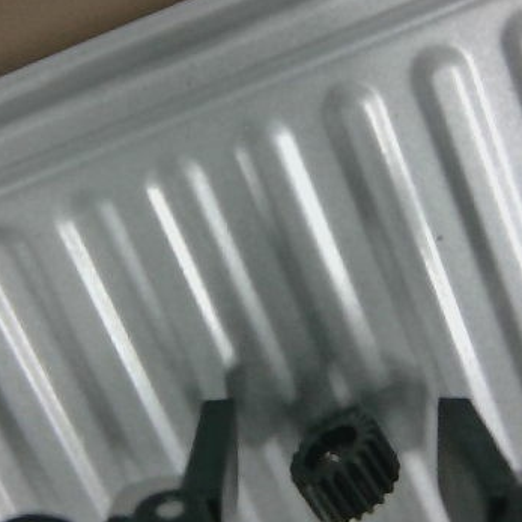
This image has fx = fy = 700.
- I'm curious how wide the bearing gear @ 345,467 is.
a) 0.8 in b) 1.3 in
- a)
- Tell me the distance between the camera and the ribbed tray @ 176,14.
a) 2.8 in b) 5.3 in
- b)
